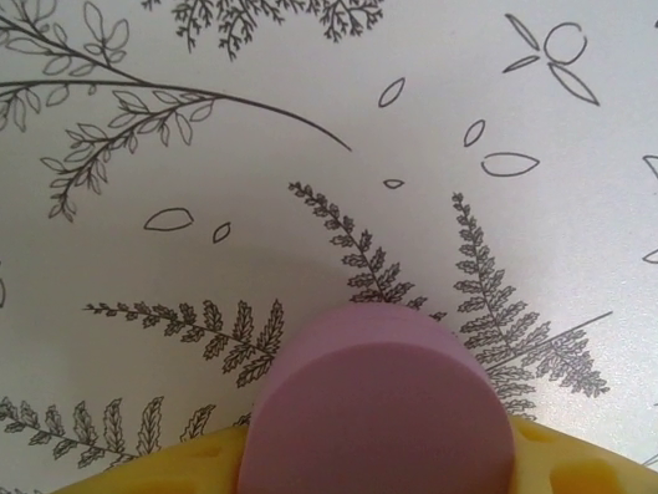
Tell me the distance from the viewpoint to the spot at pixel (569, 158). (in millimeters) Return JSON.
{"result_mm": 83}

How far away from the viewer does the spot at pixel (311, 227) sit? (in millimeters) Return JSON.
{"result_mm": 86}

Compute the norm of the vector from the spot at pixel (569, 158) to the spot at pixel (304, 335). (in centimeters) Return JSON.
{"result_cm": 5.5}

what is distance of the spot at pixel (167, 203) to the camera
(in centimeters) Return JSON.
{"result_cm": 8.6}

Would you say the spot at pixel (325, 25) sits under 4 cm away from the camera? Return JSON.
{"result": false}

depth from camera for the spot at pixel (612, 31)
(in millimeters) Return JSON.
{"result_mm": 78}

